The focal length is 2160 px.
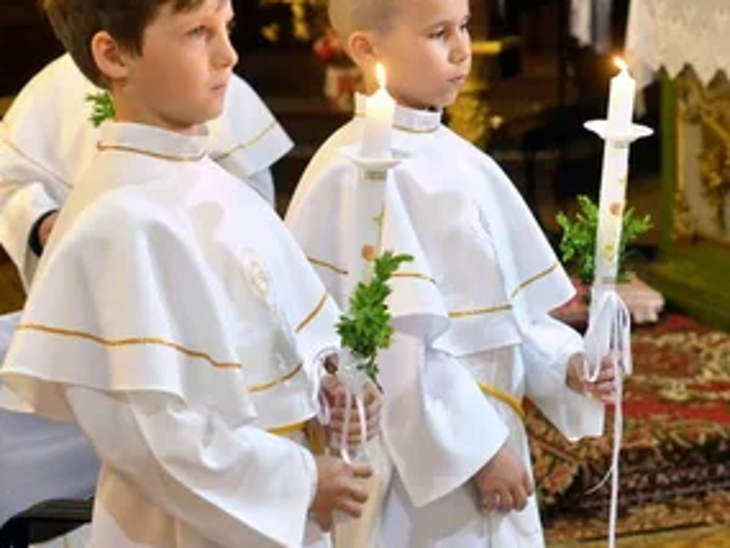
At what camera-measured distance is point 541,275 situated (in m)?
3.20

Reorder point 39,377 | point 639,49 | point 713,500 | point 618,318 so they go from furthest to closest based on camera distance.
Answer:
point 639,49, point 713,500, point 618,318, point 39,377

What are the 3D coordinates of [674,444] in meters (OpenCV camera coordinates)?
(0.81, 0.44, 5.63)

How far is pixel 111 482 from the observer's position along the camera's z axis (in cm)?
264

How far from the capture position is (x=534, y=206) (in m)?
8.28

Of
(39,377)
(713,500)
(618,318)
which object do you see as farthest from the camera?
(713,500)

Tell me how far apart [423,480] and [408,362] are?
0.56ft

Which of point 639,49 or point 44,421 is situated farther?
point 639,49

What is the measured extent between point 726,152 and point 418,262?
424cm

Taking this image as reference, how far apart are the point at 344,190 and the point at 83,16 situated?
0.59 meters

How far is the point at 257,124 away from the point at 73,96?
41cm

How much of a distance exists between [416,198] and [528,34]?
6.95 metres

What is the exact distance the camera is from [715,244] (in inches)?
286

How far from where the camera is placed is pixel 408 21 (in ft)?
10.1

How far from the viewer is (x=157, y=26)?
258 centimetres

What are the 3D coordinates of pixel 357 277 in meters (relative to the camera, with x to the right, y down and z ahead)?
(-0.01, 0.01, 3.00)

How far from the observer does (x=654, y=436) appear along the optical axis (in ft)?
18.6

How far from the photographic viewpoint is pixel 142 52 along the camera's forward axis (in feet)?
8.52

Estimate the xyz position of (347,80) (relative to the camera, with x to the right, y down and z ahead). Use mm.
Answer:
(-68, -736, 8206)

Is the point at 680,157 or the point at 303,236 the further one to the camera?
the point at 680,157

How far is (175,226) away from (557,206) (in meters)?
6.05

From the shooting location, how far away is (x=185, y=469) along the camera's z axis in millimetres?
2515
